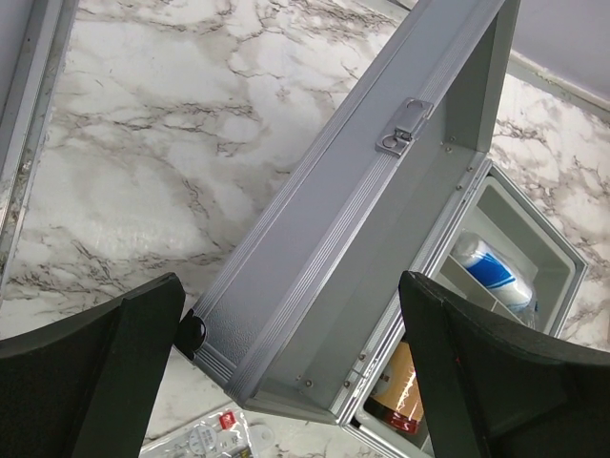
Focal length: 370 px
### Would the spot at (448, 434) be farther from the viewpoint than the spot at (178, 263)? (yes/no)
No

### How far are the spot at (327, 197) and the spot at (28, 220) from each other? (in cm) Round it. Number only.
28

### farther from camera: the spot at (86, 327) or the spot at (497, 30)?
spot at (497, 30)

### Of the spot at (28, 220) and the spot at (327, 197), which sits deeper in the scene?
spot at (28, 220)

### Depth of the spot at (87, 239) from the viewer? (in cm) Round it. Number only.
31

